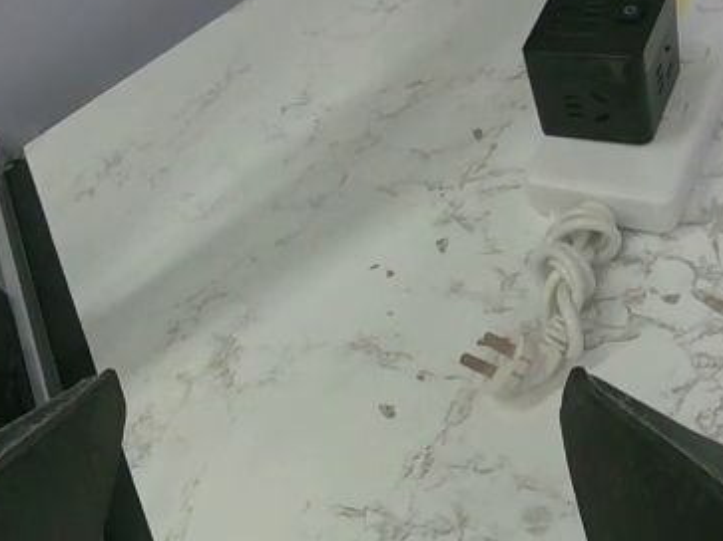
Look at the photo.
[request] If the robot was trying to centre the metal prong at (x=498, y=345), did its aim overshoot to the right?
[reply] no
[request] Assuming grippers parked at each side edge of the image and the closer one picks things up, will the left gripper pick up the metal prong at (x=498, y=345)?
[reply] no
